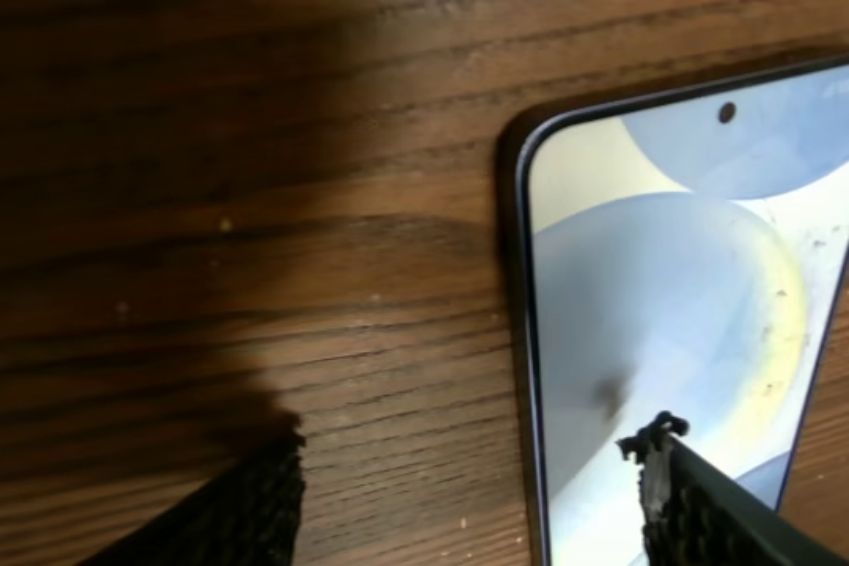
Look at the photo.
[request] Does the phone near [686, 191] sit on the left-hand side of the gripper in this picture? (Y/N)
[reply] N
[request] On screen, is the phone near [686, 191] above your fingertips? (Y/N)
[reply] Y
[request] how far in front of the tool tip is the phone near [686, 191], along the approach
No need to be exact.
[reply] 2 centimeters
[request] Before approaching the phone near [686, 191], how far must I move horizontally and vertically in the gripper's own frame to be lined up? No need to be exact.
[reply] right by 4 centimeters; up by 5 centimeters
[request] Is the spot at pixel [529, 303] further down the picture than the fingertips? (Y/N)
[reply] N
